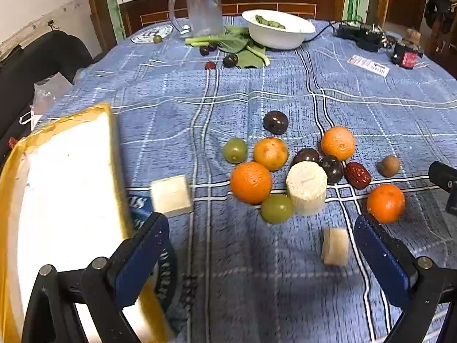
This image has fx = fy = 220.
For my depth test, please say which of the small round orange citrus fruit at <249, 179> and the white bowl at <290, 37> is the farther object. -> white bowl
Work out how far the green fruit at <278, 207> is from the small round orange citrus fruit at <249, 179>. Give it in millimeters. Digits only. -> 32
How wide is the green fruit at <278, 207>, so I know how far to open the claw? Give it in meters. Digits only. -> 0.025
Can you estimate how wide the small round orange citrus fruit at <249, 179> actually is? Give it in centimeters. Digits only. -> 3.4
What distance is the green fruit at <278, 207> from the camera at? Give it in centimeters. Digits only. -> 17.1
